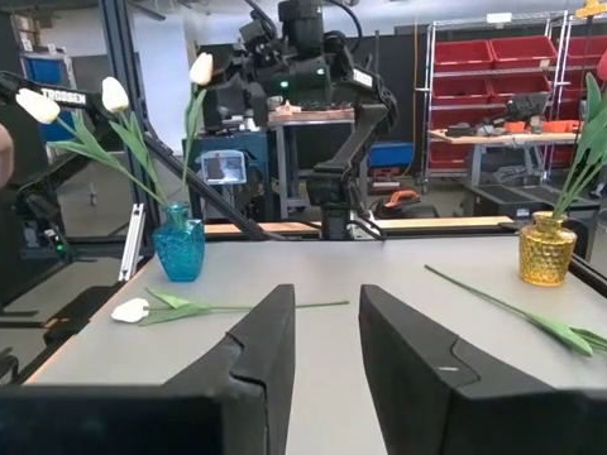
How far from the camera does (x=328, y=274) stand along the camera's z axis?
66.8 centimetres

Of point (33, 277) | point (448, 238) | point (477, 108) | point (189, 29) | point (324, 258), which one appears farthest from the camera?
point (189, 29)

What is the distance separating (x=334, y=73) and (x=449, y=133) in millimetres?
2658

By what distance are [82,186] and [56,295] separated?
5.035 feet

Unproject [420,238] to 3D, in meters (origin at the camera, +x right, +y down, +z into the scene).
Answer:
(0.229, 0.021, 0.805)

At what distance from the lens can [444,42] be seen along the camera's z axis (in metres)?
3.699

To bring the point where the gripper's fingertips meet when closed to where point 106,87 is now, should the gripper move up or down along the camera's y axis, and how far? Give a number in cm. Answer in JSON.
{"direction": "up", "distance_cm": 20.9}

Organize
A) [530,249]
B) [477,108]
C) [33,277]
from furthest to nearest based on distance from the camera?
[477,108] > [33,277] > [530,249]

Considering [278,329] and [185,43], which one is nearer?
[278,329]

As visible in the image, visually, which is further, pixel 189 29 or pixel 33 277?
pixel 189 29

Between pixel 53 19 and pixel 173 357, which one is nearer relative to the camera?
pixel 173 357

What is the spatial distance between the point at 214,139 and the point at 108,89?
217.0 cm

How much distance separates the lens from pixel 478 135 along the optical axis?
2.949 m

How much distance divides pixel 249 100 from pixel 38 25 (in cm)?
417.4

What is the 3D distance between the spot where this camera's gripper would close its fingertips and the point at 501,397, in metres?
0.062

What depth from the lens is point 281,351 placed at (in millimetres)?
70

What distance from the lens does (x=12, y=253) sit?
240.9 centimetres

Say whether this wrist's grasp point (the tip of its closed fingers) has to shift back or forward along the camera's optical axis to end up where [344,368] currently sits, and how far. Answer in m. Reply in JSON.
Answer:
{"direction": "forward", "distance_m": 0.333}

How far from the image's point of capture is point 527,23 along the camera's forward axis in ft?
11.923

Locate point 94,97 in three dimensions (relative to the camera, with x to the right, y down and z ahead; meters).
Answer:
(-0.322, -0.199, 0.612)

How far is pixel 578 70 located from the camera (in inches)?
143.64

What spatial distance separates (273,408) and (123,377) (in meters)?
0.447

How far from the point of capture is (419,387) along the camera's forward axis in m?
0.068

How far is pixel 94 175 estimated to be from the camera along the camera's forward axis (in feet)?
11.786

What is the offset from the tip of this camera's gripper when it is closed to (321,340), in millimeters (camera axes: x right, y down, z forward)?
(15, 119, 386)

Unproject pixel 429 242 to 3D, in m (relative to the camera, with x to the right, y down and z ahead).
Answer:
(0.241, 0.028, 0.789)

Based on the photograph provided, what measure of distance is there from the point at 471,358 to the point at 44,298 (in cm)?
286.2
